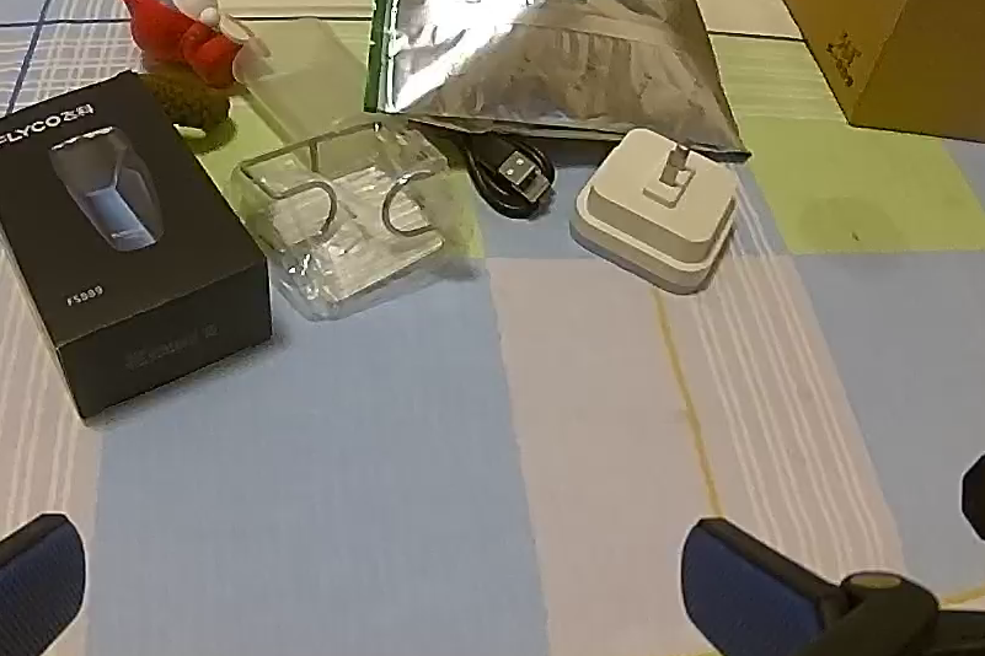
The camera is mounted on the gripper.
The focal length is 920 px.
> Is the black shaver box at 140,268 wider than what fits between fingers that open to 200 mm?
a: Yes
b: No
b
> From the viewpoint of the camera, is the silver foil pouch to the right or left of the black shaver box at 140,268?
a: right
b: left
a
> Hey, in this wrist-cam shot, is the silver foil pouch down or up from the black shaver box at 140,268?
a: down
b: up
b
